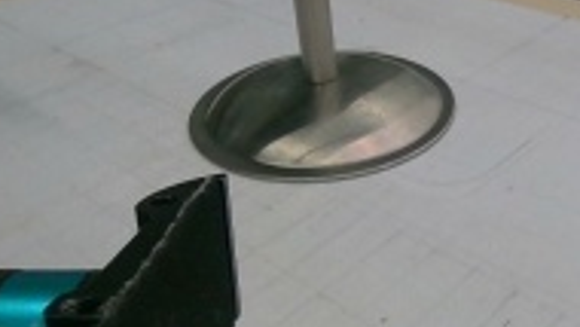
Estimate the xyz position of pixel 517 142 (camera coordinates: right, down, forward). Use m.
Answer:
(0.116, -0.011, 0.327)

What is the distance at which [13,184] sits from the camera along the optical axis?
0.35 metres

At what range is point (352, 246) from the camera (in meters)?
0.28

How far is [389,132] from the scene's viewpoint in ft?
1.12

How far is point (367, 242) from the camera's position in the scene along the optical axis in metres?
0.28

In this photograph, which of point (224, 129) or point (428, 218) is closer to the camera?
point (428, 218)

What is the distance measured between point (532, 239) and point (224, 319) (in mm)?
197

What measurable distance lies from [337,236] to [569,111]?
15.8 cm

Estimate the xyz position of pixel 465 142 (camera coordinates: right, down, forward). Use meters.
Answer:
(0.090, -0.011, 0.333)

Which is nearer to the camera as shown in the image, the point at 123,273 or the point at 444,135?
the point at 123,273

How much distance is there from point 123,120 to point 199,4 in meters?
0.19

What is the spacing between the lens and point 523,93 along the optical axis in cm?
37.0

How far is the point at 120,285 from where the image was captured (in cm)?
7.4

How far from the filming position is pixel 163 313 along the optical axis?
0.08m

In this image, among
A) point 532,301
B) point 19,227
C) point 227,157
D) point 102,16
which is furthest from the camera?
point 102,16

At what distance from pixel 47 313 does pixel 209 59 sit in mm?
395

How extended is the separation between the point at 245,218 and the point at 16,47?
29.2cm

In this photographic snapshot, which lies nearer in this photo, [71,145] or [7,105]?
[71,145]

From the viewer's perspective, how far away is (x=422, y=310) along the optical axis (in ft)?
0.79

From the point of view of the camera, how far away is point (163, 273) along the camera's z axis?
81 millimetres

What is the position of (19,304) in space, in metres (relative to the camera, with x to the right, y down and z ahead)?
(-0.030, 0.016, 0.081)

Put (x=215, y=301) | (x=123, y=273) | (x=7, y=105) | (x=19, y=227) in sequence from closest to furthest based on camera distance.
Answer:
(x=123, y=273)
(x=215, y=301)
(x=19, y=227)
(x=7, y=105)

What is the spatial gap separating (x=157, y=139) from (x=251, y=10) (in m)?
0.19
